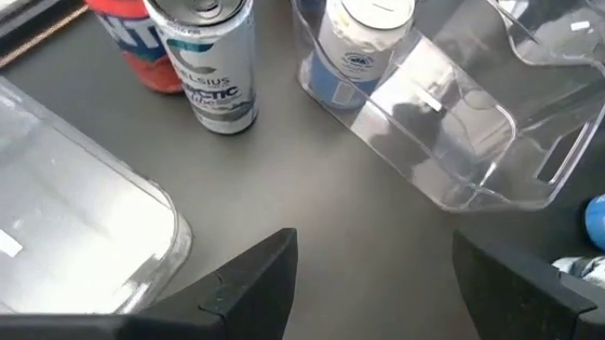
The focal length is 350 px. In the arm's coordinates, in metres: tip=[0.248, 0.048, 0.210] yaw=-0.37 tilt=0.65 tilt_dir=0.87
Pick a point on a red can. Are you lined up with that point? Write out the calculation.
Red can: pixel (113, 1)
Spot straight below the gripper: (302, 264)
Error right in the image ≈ -0.134 m
Error up in the image ≈ 0.153 m
Image right, in the arm's axes = (cos(yaw), sin(yaw)) = (cos(-0.37), sin(-0.37)) = (0.932, -0.362)
Image up, in the arm's axes = (-sin(yaw), cos(yaw)) = (0.362, 0.932)
Move = error right × image right + error up × image up = -0.134 × (0.932, -0.362) + 0.153 × (0.362, 0.932) = (-0.070, 0.191) m
New position = tip + move = (0.248, 0.048) + (-0.070, 0.191) = (0.178, 0.239) m
Length of the move = √((-0.070)² + 0.191²) = 0.203 m
Lined up (within 0.02 m)? 0.203 ≥ 0.02, so no
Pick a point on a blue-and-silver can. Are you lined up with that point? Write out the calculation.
Blue-and-silver can: pixel (368, 12)
Spot straight below the gripper: (302, 264)
Error right in the image ≈ 0.026 m
Error up in the image ≈ 0.166 m
Image right, in the arm's axes = (cos(yaw), sin(yaw)) = (cos(-0.37), sin(-0.37)) = (0.932, -0.362)
Image up, in the arm's axes = (-sin(yaw), cos(yaw)) = (0.362, 0.932)
Move = error right × image right + error up × image up = 0.026 × (0.932, -0.362) + 0.166 × (0.362, 0.932) = (0.084, 0.145) m
New position = tip + move = (0.248, 0.048) + (0.084, 0.145) = (0.332, 0.193) m
Length of the move = √(0.084² + 0.145²) = 0.168 m
Lined up (within 0.02 m)? 0.168 ≥ 0.02, so no
